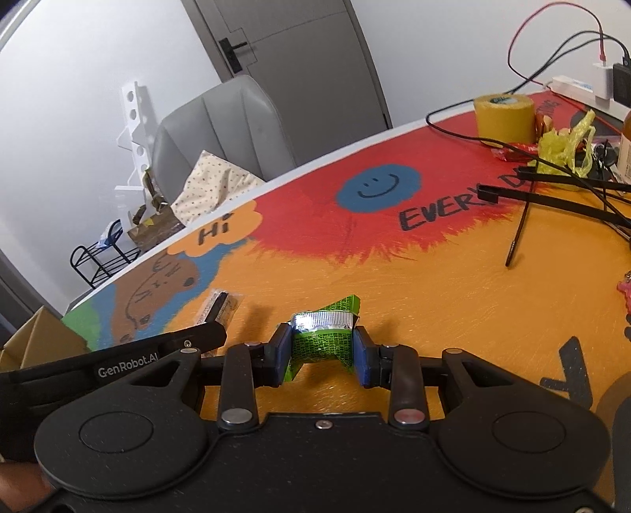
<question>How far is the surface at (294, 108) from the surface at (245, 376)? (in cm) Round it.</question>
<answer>184 centimeters</answer>
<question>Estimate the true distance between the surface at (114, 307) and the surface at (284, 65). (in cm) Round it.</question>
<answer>164 centimeters</answer>
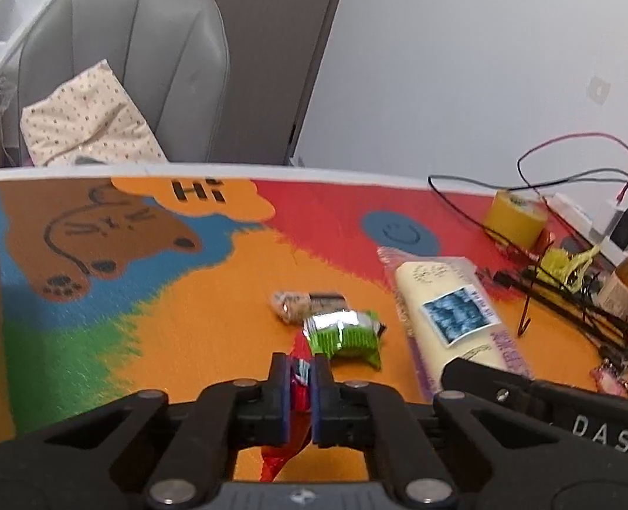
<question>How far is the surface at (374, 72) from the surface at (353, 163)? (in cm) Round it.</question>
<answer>36 centimeters</answer>
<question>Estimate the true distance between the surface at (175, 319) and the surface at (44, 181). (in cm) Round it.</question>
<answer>23 centimeters</answer>
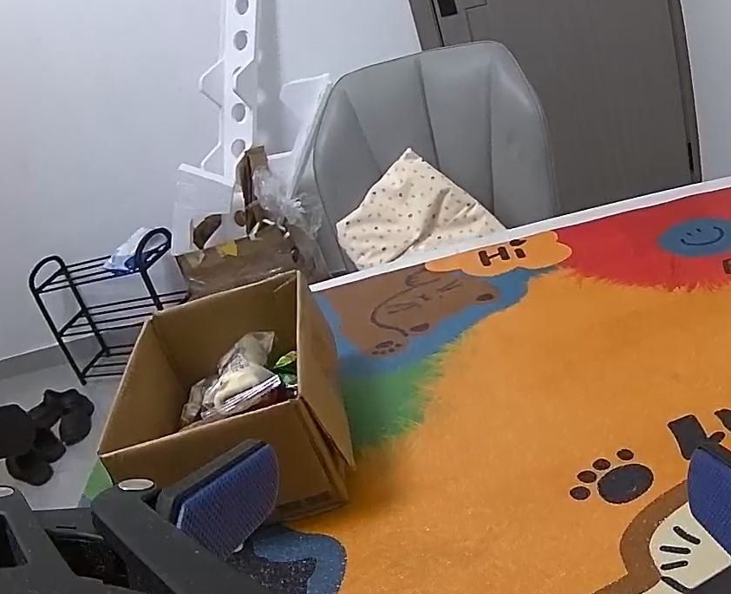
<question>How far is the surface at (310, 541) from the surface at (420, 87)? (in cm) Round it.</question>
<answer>106 centimeters</answer>
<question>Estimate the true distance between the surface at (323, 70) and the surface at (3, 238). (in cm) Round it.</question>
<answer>155 centimeters</answer>
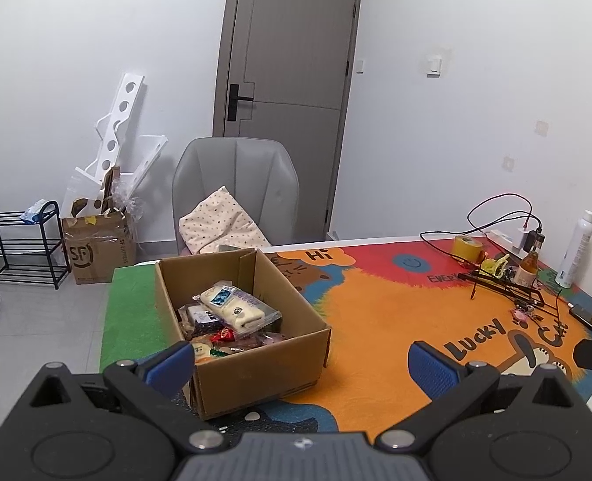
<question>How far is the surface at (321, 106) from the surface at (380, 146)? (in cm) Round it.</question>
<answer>56 centimeters</answer>
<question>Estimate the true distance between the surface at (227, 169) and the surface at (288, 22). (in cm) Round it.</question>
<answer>127 centimeters</answer>
